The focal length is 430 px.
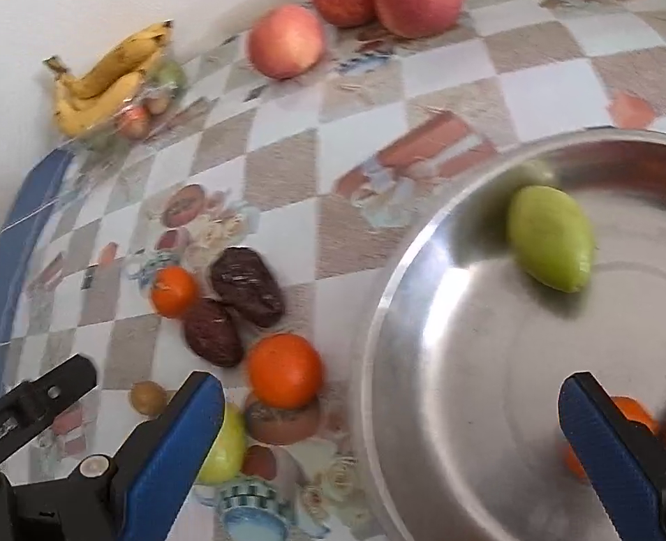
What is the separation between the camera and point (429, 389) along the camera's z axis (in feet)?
0.63

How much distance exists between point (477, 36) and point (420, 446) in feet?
0.97

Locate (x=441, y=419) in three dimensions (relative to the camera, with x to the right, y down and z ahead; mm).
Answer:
(49, 69, 186)

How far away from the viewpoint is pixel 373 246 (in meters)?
0.25

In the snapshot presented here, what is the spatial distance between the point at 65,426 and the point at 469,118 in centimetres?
40.7

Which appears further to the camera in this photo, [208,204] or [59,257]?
[59,257]

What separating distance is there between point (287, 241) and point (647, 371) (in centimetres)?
22.2

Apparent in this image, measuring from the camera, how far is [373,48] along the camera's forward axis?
1.117ft

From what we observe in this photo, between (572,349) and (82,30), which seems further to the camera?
(82,30)

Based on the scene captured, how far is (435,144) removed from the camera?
0.25 meters

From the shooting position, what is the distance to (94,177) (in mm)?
493

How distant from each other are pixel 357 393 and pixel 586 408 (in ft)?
0.35

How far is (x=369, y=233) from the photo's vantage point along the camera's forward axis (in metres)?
0.25

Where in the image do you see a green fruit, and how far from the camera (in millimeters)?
(549, 248), 167 millimeters

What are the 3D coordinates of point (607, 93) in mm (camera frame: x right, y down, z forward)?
(168, -111, 211)

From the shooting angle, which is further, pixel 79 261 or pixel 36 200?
pixel 36 200

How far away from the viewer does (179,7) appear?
45.4 cm

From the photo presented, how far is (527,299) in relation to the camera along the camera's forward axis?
0.631 feet
